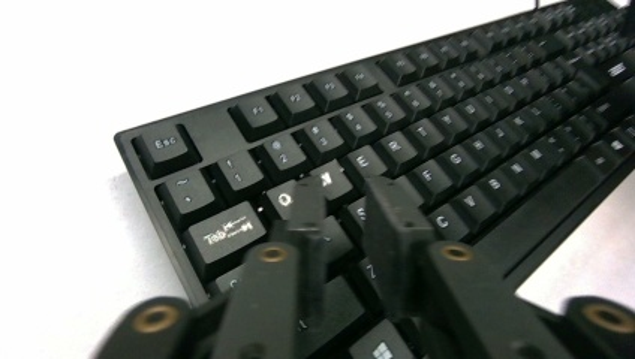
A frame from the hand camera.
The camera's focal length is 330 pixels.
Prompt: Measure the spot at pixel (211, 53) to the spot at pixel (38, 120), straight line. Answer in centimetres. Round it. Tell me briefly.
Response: About 8 cm.

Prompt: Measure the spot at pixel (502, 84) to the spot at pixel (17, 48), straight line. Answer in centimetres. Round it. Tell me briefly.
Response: About 25 cm.

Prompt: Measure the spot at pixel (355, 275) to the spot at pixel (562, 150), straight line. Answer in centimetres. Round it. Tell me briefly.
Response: About 15 cm.

